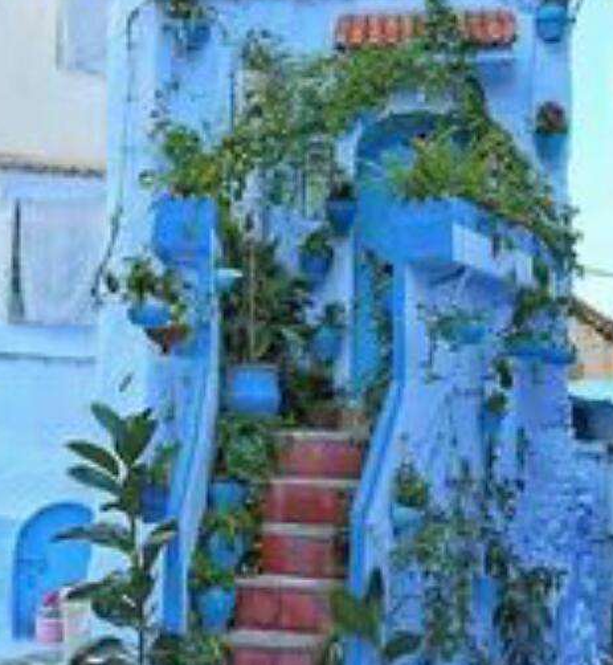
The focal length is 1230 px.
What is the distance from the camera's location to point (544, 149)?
10.8m

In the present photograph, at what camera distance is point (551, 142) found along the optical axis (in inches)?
425

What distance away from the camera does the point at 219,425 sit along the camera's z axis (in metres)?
8.40

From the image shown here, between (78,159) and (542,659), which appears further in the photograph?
(78,159)

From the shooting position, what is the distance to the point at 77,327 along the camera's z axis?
59.9 ft

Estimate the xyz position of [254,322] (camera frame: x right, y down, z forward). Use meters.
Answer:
(-0.38, -0.07, 9.11)

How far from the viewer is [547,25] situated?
10977 mm

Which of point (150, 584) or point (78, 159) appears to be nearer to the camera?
point (150, 584)

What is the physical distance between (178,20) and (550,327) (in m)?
4.42

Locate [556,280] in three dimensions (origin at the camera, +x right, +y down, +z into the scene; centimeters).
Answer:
(208, -44, 1035)

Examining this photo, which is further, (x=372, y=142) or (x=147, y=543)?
(x=372, y=142)

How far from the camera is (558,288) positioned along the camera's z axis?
10401 mm

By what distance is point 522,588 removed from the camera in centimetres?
898

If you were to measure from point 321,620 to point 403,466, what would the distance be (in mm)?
1049

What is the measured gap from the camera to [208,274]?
8.33 meters

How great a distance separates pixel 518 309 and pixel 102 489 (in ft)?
12.6

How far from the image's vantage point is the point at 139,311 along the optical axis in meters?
8.25

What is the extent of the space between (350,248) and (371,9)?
2.29 metres

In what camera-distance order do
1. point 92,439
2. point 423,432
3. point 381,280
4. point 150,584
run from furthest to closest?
1. point 92,439
2. point 381,280
3. point 423,432
4. point 150,584

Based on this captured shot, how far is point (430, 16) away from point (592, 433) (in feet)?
28.5

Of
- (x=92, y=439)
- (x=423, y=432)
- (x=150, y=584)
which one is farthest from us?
(x=92, y=439)

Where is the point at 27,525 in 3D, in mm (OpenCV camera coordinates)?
(-4076, 2811, 17883)

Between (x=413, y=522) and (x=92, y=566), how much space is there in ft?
15.4
